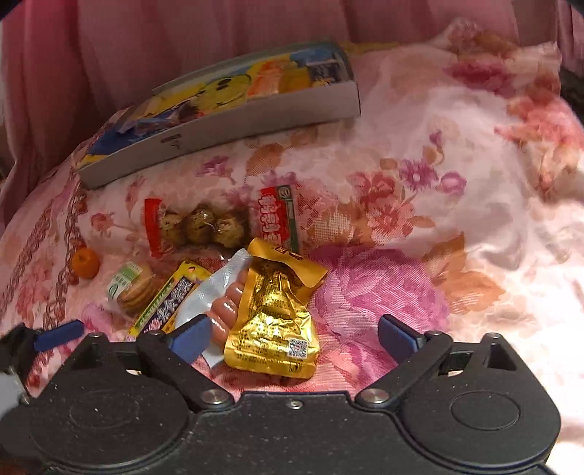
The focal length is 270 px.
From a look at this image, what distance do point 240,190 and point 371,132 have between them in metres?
0.13

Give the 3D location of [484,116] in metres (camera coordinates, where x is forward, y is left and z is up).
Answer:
(0.208, -0.199, 0.142)

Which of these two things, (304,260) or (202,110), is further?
(202,110)

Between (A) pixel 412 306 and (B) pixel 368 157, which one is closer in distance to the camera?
(A) pixel 412 306

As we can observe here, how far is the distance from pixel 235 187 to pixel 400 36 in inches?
19.68

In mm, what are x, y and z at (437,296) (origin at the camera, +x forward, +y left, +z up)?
(183, -107, -34)

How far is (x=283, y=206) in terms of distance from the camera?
0.22 metres

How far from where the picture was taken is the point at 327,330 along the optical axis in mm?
189

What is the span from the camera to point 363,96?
0.25m

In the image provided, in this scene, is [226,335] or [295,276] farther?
[295,276]

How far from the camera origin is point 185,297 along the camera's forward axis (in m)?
0.22

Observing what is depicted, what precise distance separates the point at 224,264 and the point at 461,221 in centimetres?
20.7

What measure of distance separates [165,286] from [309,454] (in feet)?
0.72

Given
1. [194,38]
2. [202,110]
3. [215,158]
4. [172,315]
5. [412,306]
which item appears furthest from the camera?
[194,38]

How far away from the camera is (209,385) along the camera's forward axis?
6.1 centimetres

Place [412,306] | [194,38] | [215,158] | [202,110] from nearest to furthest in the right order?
[412,306] < [215,158] < [202,110] < [194,38]

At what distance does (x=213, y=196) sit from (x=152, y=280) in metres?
0.10

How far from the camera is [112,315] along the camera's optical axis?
8.89 inches

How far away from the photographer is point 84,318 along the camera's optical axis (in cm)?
22.4

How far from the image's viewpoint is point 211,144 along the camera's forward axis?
0.25 meters

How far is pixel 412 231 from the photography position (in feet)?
0.67

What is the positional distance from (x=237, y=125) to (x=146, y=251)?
0.16 m

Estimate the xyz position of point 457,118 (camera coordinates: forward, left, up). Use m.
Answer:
(0.207, -0.158, 0.129)
